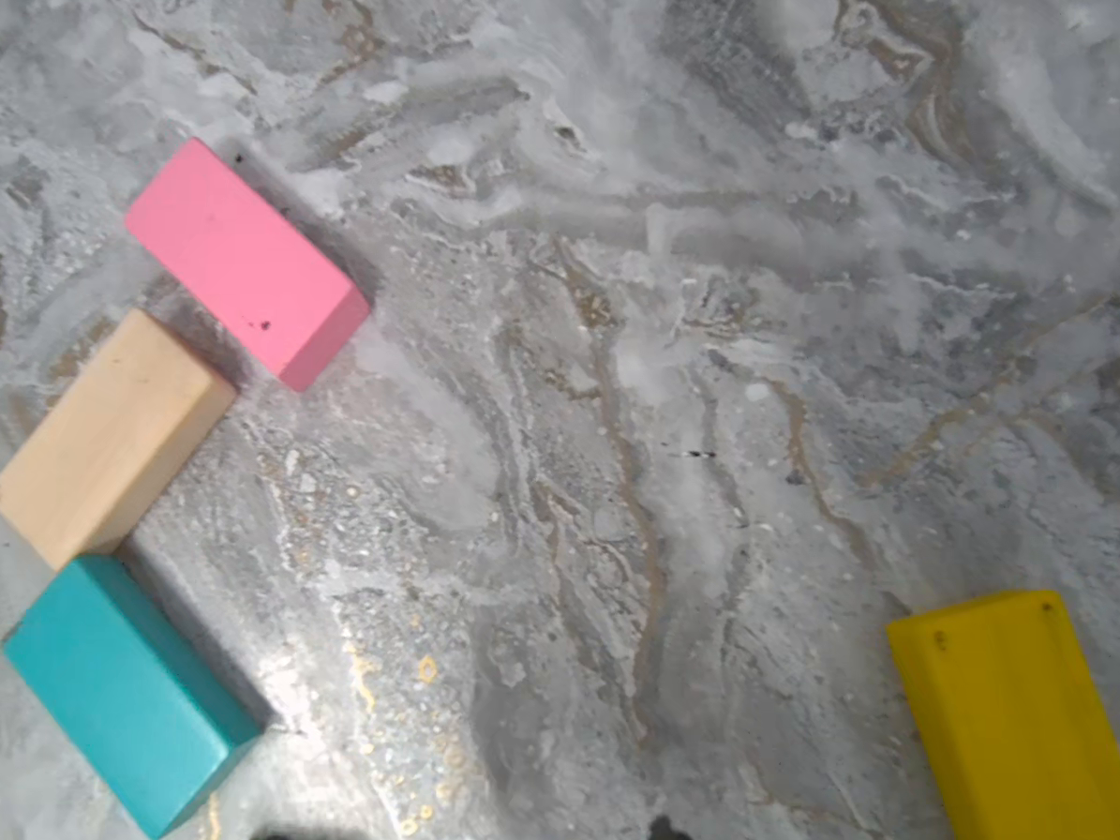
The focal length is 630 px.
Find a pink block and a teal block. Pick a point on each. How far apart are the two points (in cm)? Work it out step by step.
Pink block: pixel (221, 239), depth ≈ 15.3 cm
Teal block: pixel (153, 720), depth ≈ 14.4 cm
Gap in the image plane ≈ 10.7 cm
Depth gap = 15.3 − 14.4 = 0.9 cm
Distance = √(gap in the image plane² + depth gap²) = √(10.7² + 0.9²) = 10.7 cm
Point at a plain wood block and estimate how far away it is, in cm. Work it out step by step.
Pixel: (84, 477)
Edge pixels: (32, 545), (187, 347)
Size in pixels = √((187 − 32)² + (545 − 347)²) = 251 px
Actual size ≈ 5.9 cm
Depth = focal length × actual size ÷ size in pixels = 630 × 5.9 ÷ 251 = 14.8 cm
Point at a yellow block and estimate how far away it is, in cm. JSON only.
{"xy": [1040, 798], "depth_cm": 12.4}
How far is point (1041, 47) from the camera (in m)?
0.152
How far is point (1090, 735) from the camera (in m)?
0.124
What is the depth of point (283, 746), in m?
0.154
